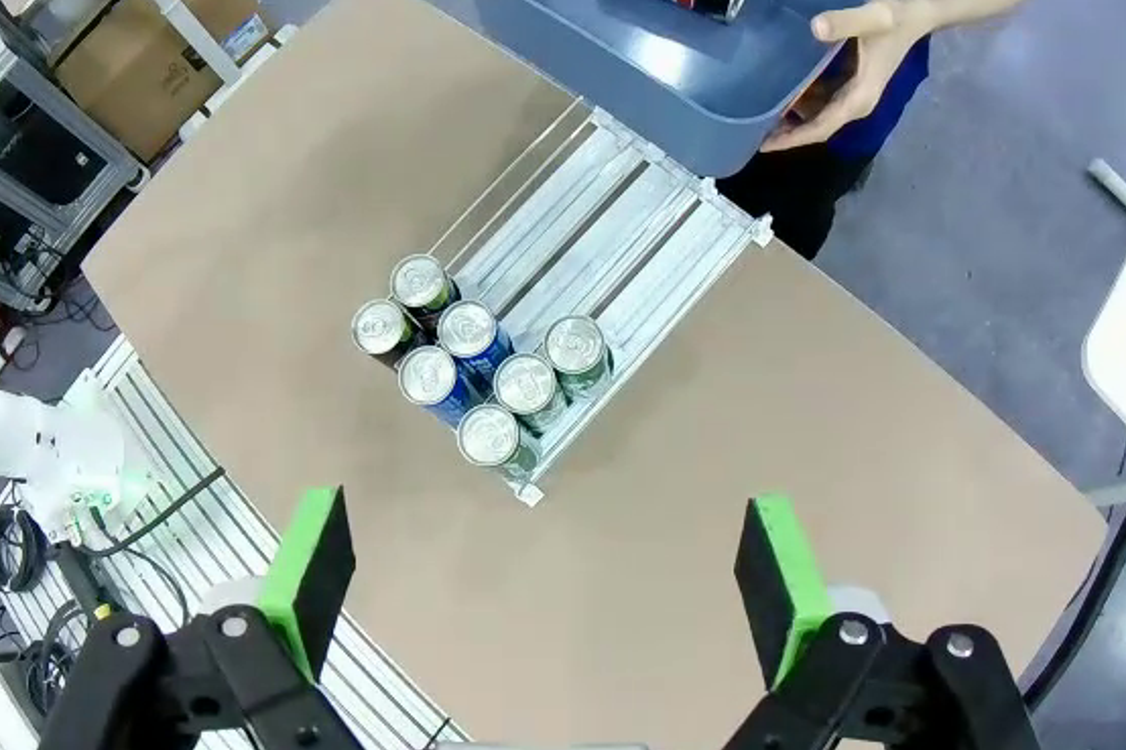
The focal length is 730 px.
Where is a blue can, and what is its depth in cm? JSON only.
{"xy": [474, 336], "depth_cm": 62.2}
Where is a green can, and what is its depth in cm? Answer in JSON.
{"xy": [578, 348], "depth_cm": 60.6}
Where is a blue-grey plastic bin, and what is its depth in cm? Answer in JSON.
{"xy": [681, 61], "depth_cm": 56.4}
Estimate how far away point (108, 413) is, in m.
0.956
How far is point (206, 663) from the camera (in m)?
0.089
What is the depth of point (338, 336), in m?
0.798
